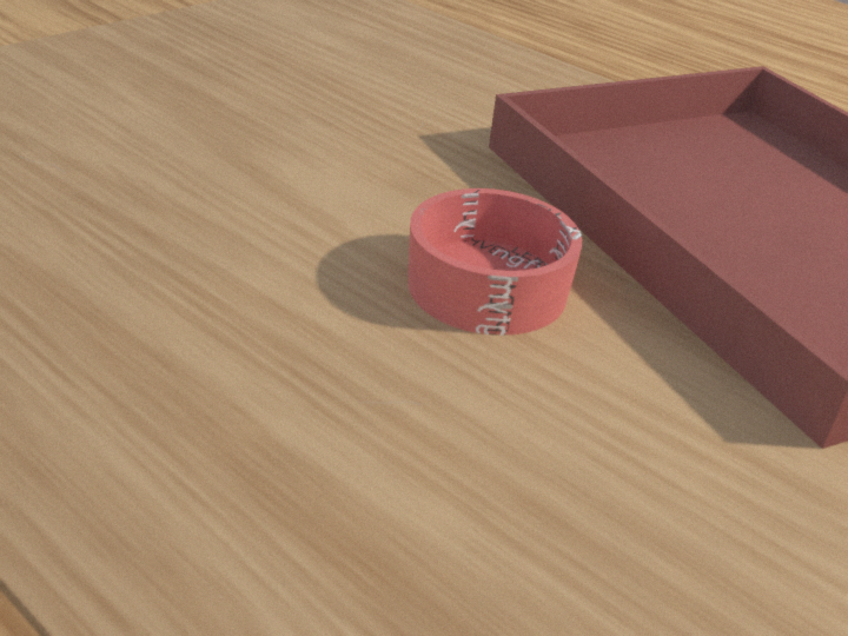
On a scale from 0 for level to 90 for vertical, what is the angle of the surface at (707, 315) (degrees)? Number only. 90
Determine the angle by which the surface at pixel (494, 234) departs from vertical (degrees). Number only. 4
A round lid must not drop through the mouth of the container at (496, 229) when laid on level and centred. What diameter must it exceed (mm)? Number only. 53
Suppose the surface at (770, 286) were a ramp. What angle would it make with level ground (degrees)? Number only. 0
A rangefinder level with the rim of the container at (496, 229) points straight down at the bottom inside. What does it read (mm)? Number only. 20
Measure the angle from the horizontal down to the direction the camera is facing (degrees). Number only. 35
